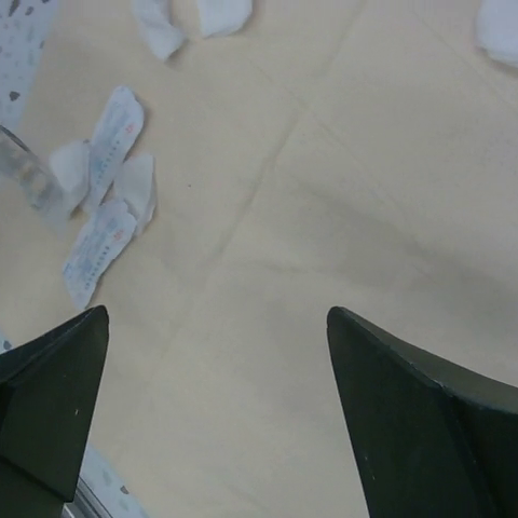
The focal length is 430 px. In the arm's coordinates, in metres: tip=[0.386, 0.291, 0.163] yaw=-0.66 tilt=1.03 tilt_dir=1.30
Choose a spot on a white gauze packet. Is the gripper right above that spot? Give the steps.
White gauze packet: at (120, 124)
Where the gripper would land: (339, 302)
Error right in the image ~ -0.187 m
Error up in the image ~ 0.150 m
Image right, in the arm's axes = (cos(yaw), sin(yaw)) = (cos(-0.66), sin(-0.66)) = (0.790, -0.613)
Image up, in the arm's axes = (-sin(yaw), cos(yaw)) = (0.613, 0.790)
Move = error right * image right + error up * image up = -0.187 * (0.790, -0.613) + 0.150 * (0.613, 0.790) = (-0.056, 0.233) m
Target = tip + move = (0.386, 0.291) + (-0.056, 0.233) = (0.330, 0.524) m
Length of the move = sqrt((-0.056)**2 + 0.233**2) = 0.240 m
Lined up (within 0.02 m)? 0.240 >= 0.02, so no
